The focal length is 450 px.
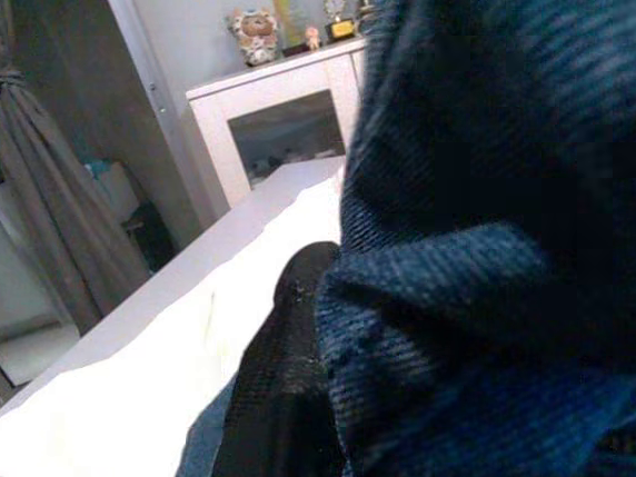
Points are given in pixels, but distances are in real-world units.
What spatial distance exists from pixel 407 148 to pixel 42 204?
4.443ft

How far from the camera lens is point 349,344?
0.181 feet

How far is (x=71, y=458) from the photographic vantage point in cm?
30.8

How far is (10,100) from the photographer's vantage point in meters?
1.106

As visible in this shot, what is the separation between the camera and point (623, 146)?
5.0 centimetres

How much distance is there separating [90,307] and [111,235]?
217 millimetres

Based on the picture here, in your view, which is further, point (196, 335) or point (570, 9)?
point (196, 335)

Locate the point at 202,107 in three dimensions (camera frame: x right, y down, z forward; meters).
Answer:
(-0.246, -0.280, 0.958)

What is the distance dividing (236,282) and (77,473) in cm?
23.4

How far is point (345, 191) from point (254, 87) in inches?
38.39

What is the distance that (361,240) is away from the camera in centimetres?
6.0

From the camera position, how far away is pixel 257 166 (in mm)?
1060

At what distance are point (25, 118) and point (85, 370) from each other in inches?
38.71

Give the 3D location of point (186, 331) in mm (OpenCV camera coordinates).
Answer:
(-124, 88, 428)

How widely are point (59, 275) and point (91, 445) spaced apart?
107.4 cm

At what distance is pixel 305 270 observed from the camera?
0.249ft

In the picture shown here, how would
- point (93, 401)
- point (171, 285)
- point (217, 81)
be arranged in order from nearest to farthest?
1. point (93, 401)
2. point (171, 285)
3. point (217, 81)

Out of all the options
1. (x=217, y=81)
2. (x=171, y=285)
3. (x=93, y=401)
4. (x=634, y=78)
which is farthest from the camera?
(x=217, y=81)

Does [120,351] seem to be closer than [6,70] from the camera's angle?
Yes

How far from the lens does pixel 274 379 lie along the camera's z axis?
0.061 meters

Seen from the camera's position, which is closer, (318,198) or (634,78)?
(634,78)

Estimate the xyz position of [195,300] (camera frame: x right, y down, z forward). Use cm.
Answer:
(-13.0, 6.6, 47.8)

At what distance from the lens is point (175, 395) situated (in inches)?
13.80
